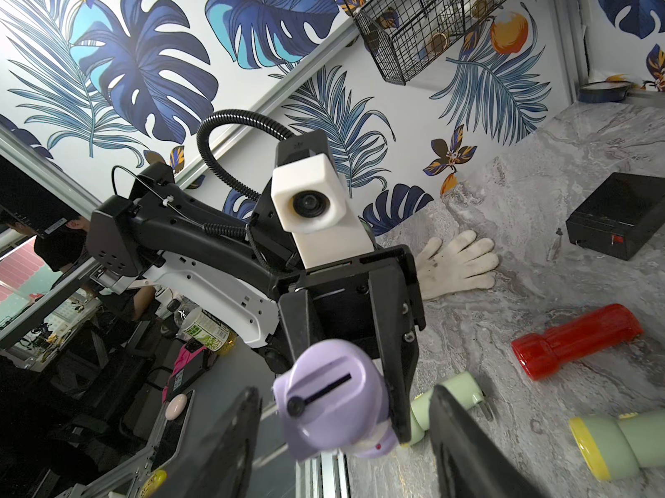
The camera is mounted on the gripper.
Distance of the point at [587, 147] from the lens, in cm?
Depth: 49.6 centimetres.
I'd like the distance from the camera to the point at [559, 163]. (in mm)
Maybe 514 millimetres.
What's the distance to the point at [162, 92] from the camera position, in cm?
Roughly 56.2 centimetres.
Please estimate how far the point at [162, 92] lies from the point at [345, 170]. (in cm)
roughly 40.5 centimetres
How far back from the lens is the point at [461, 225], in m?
That's 0.573 metres.
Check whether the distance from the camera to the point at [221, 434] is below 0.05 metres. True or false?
false
